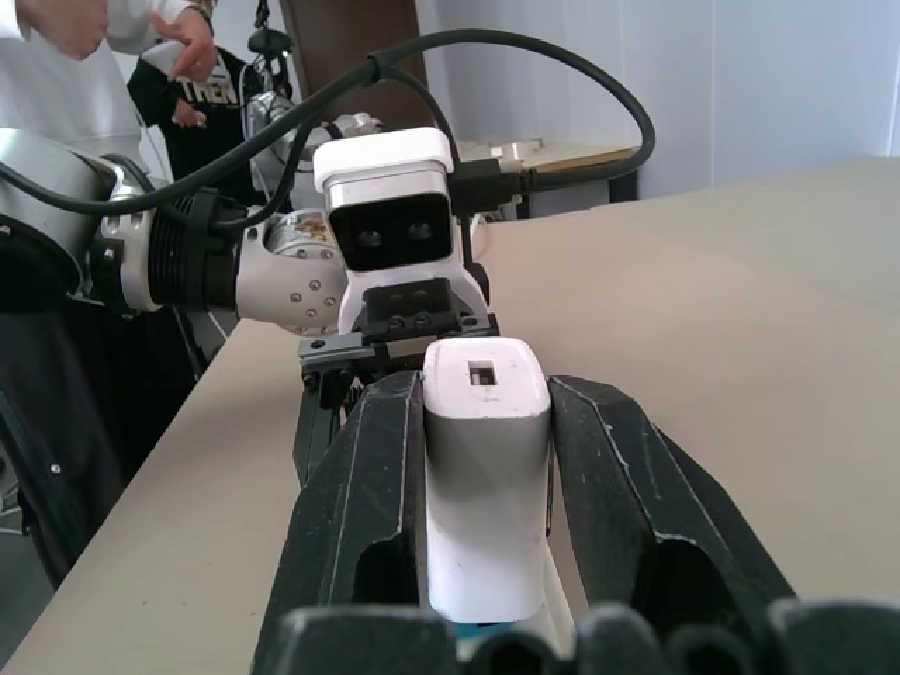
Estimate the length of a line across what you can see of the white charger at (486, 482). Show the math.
True size ≈ 5.8 cm
Endpoints: (486, 338), (486, 622)
Apparent size = 622 - 338 = 284 px
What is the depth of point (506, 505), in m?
0.101
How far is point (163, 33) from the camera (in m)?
0.874
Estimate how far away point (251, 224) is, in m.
0.268
